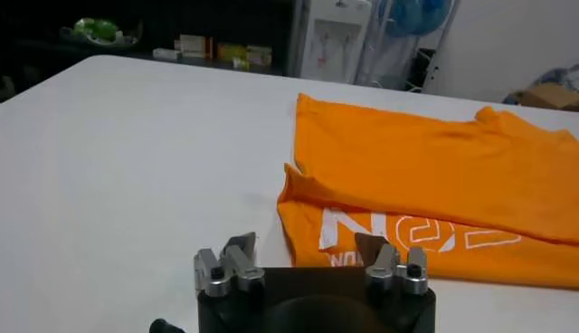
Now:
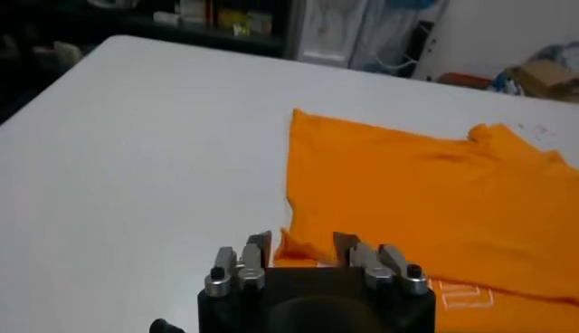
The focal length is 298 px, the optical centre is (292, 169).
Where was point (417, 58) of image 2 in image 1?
[421, 85]
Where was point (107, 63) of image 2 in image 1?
[80, 80]
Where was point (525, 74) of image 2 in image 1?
[532, 97]
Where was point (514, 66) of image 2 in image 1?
[519, 91]
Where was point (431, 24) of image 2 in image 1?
[432, 52]
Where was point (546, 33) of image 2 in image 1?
[548, 57]
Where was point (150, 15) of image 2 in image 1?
[149, 52]
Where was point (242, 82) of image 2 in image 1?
[237, 98]
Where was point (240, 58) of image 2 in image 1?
[236, 75]
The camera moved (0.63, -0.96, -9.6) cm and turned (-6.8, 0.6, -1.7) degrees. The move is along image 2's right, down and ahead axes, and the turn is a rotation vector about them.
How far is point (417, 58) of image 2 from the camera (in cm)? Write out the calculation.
Match in image 1: (421, 85)
Lens distortion: small
With the camera's turn undone = (421, 85) rotated by (6.8, -0.6, 1.7) degrees = (426, 50)
Shift in x = 426 - 417 = 9 px, too small to triangulate
Depth ≈ 178.1 cm
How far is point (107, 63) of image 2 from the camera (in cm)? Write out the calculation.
Match in image 1: (80, 80)
Lens distortion: small
With the camera's turn undone = (80, 80) rotated by (6.8, -0.6, 1.7) degrees = (69, 32)
Shift in x = 69 - 107 = -38 px
Pixels from centre = 69 - 292 = -223 px
Depth = (focal length * move right - pixels from centre * move ahead) / shift = (298 * 0.63 - (-223) * (-9.6)) / (-38) = (187.74 - 2140.8) / (-38) = -1953.06 / (-38) = 51.4 cm
